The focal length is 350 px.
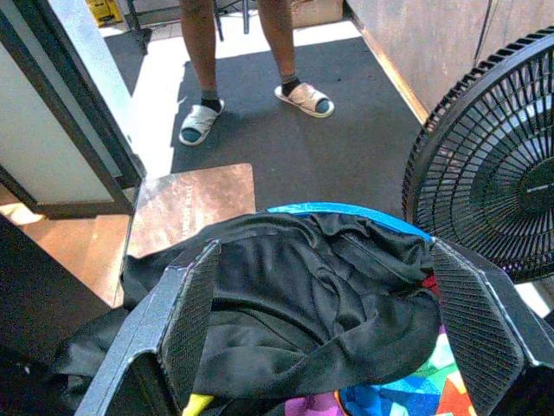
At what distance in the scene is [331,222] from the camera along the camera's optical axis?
34.9 centimetres

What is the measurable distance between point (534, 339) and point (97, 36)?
1.233m

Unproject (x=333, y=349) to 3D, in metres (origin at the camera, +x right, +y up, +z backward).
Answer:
(0.034, -0.088, -0.226)

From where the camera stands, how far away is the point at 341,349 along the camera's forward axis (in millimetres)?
227

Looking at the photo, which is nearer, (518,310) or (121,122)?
(518,310)

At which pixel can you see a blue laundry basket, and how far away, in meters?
(347, 211), 0.365 meters

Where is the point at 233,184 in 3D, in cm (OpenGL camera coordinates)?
(-14.6, 8.5, -112.0)

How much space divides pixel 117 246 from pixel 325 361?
36.46 inches

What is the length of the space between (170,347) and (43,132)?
99.4cm

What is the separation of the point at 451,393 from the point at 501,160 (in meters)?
0.283

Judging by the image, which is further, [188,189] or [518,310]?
[188,189]

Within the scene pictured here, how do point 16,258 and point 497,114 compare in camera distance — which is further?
point 497,114

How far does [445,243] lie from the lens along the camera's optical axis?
4.12 inches

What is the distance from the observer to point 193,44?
1.140 m

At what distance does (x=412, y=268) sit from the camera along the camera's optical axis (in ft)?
1.023

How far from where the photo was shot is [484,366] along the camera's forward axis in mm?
80

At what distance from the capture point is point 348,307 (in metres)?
0.256

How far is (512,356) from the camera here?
0.226 feet

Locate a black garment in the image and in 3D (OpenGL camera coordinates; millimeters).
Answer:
[312, 294], at (24, -61, -264)
